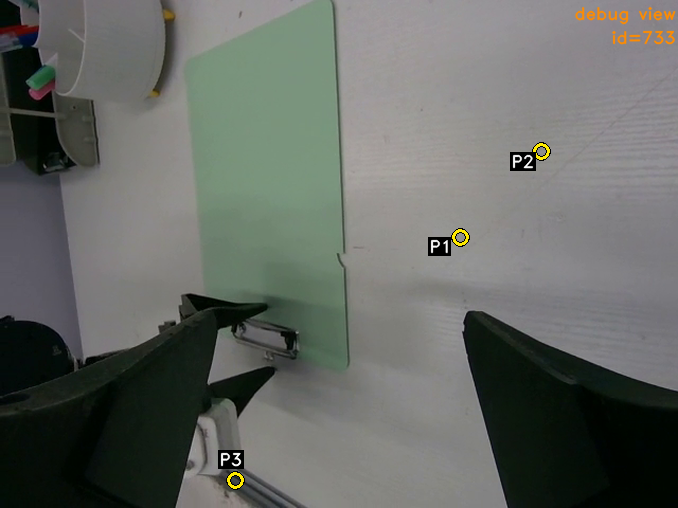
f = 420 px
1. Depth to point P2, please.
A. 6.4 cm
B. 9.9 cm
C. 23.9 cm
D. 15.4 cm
C.
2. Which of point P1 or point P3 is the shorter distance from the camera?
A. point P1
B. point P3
A.
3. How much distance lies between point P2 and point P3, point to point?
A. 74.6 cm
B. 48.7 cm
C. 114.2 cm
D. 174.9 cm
B.
